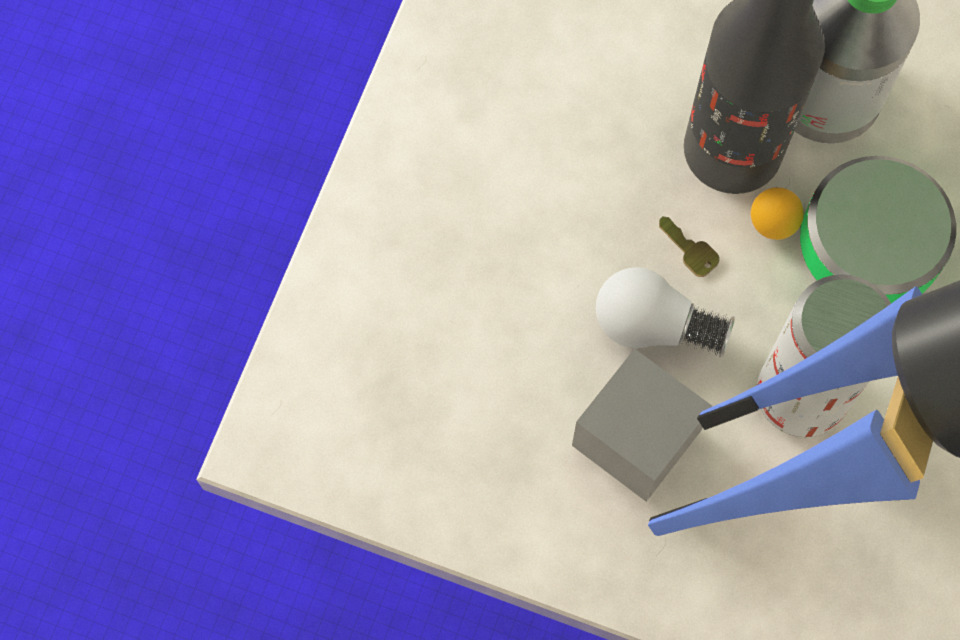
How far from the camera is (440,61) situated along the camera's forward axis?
42.76 inches

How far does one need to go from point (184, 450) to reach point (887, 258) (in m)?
1.050

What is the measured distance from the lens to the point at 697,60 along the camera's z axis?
108.6 cm

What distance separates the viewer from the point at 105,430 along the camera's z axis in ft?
6.218

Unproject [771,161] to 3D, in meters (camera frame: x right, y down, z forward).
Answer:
(0.168, -0.091, 1.023)

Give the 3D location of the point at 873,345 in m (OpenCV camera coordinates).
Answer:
(0.163, 0.011, 0.737)

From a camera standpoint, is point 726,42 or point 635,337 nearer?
point 726,42

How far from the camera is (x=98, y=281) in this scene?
1.948 metres

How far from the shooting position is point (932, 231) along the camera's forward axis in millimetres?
1013

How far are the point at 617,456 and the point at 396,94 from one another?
27.2cm

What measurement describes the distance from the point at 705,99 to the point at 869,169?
0.116 m

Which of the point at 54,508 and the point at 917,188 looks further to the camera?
the point at 54,508

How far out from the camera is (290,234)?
1964 millimetres

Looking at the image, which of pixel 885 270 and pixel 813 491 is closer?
pixel 813 491

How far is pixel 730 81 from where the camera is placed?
0.932 meters

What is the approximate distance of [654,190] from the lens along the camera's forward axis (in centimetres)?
105.9

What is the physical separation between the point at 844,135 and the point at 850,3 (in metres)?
0.123
